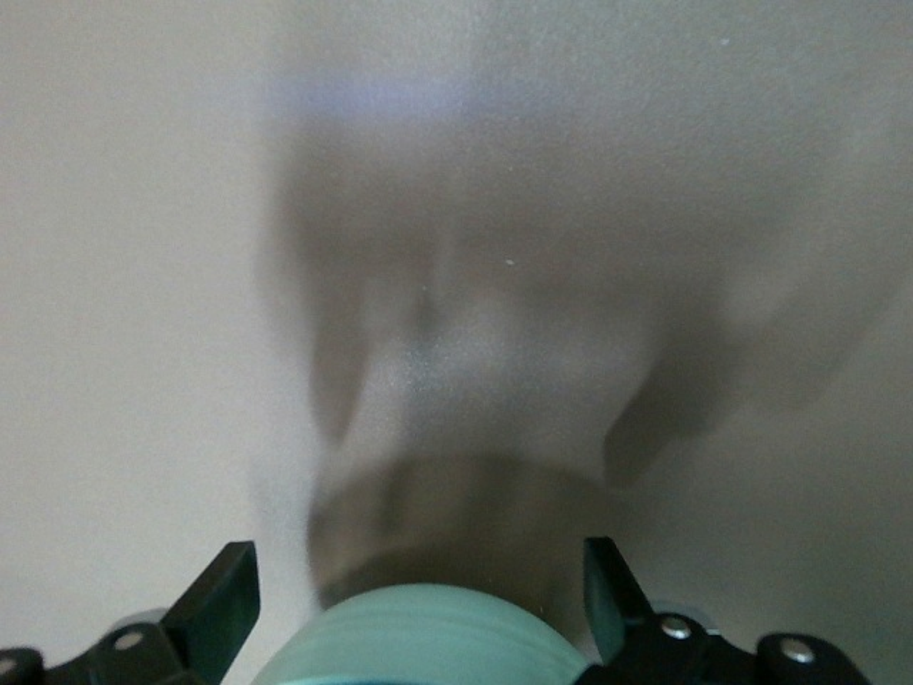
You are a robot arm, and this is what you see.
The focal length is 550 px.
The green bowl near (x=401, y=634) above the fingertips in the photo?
no
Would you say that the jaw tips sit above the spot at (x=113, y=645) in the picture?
yes
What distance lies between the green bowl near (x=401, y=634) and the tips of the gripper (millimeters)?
25
